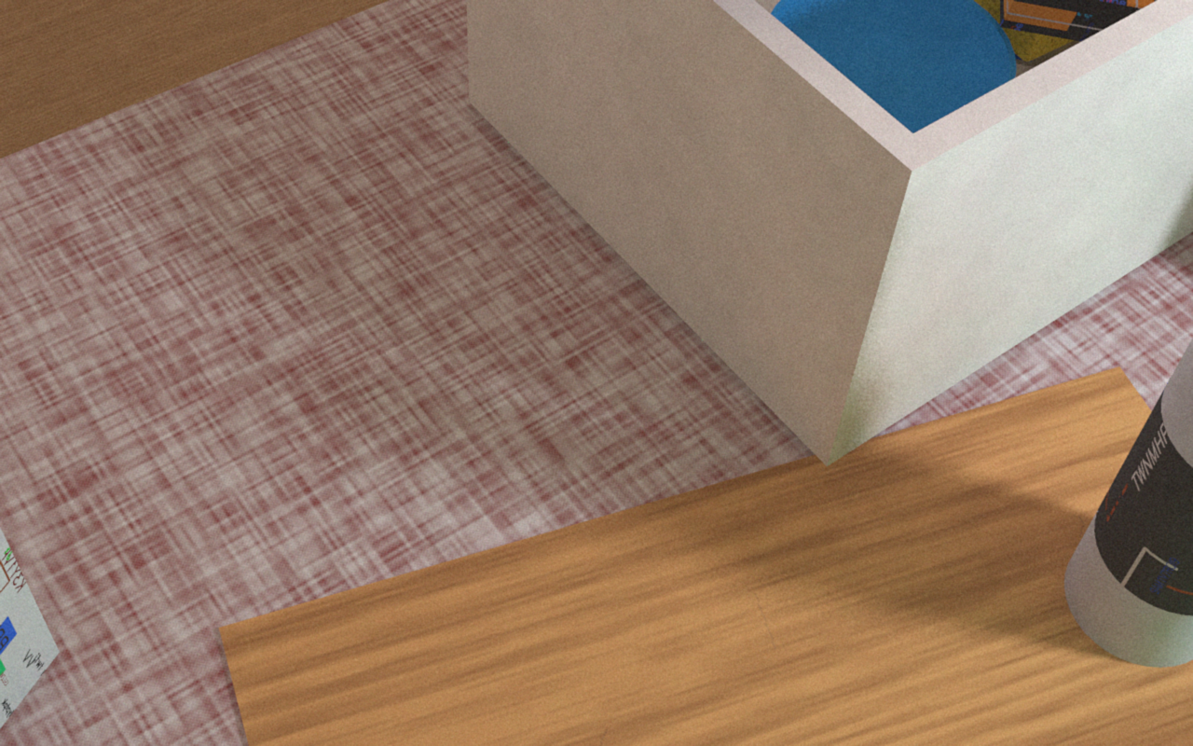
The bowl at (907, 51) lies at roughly 0.794 m from the camera.
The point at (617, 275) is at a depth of 0.706 m.
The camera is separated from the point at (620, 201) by 0.687 m.
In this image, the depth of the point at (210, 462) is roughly 0.636 m.
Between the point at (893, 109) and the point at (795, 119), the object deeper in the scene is the point at (893, 109).
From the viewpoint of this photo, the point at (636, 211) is 0.679 m away.
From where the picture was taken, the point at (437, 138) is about 0.753 m away.
